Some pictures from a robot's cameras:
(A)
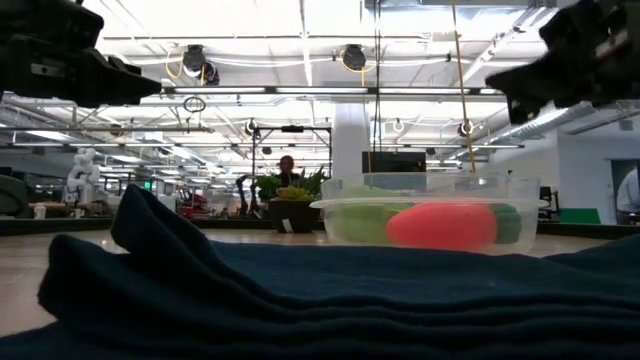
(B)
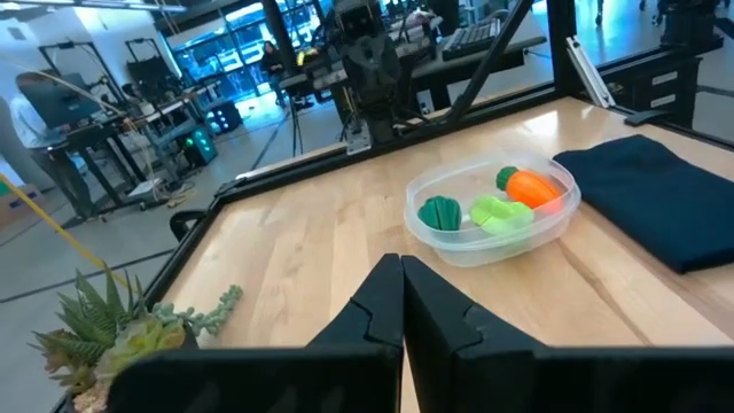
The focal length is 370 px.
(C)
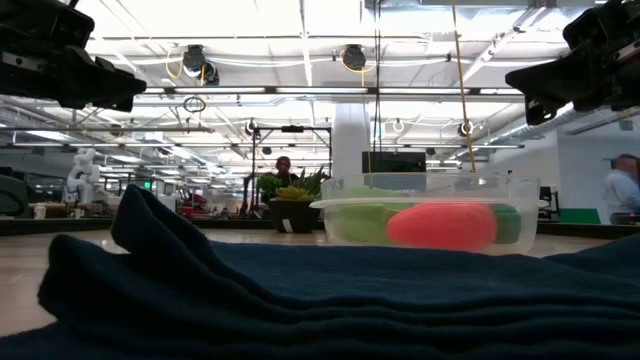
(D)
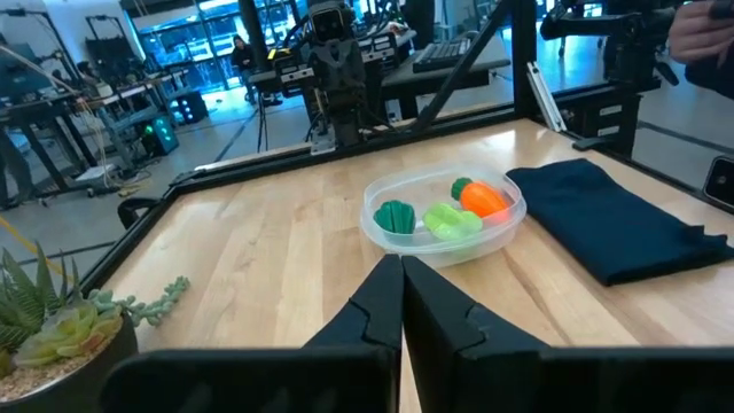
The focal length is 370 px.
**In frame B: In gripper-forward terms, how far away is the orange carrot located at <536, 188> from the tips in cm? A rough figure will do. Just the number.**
28

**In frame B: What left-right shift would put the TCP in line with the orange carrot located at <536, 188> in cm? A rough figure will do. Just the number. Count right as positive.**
16

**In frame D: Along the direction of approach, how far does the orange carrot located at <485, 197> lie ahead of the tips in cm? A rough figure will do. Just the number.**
30

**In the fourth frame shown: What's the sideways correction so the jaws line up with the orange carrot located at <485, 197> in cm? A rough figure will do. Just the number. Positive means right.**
12

